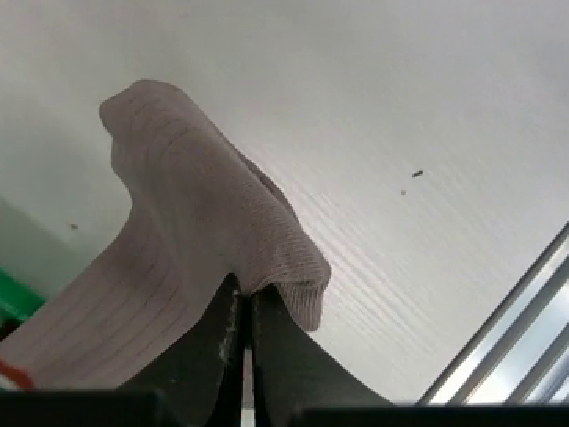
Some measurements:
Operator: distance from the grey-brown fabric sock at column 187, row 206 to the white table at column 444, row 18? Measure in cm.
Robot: Approximately 25.0 cm.
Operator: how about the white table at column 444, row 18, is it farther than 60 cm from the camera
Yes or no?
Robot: No.
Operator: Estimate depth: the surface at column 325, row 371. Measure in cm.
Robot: I'd say 8.7 cm.
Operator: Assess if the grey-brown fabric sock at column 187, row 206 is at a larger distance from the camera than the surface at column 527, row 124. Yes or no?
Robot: No.
